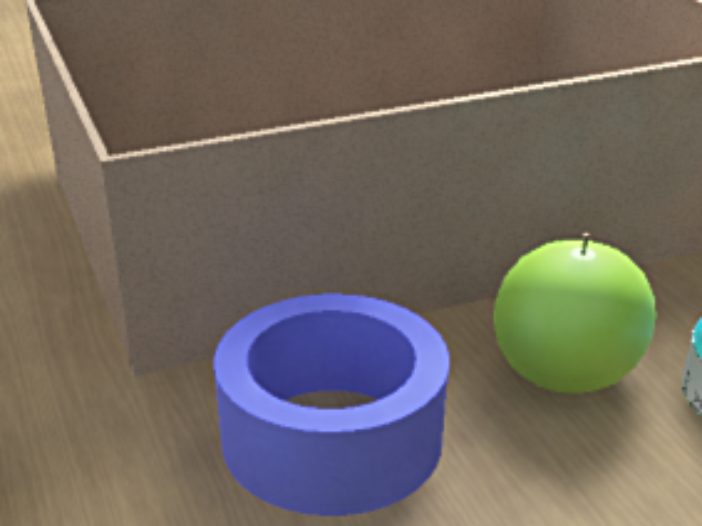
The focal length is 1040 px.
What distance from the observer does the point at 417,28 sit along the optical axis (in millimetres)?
791

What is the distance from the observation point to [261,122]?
2.553 feet

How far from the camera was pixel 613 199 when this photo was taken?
59.6cm

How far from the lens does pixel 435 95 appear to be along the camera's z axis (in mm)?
823

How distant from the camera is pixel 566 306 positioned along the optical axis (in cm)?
48.1

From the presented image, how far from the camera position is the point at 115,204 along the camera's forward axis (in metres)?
0.483

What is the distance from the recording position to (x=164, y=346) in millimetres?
530
